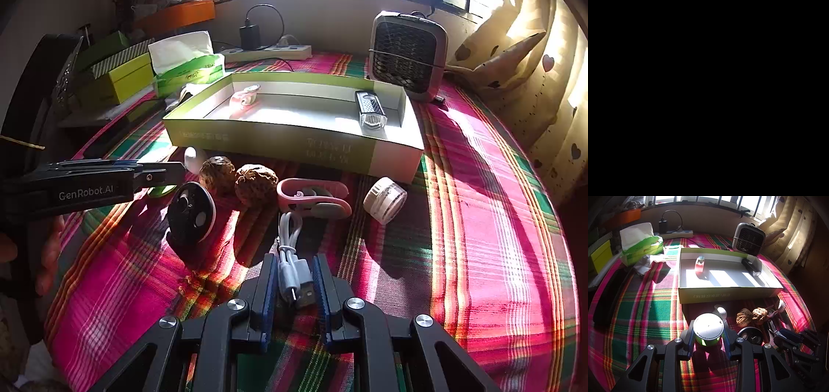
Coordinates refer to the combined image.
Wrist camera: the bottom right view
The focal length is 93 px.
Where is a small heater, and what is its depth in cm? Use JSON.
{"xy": [748, 239], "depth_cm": 27.0}
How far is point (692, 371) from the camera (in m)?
0.089
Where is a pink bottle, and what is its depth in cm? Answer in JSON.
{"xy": [699, 266], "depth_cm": 19.1}
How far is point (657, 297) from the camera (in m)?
0.147
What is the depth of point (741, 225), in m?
0.243
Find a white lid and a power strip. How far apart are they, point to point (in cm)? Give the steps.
White lid: at (708, 328), depth ≈ 9.9 cm
Power strip: at (678, 234), depth ≈ 34.4 cm
Gap across the image ≈ 36.0 cm
Depth gap = 34.4 - 9.9 = 24.5 cm
Distance = √(gap across the image² + depth gap²) = √(36.0² + 24.5²) = 43.5 cm
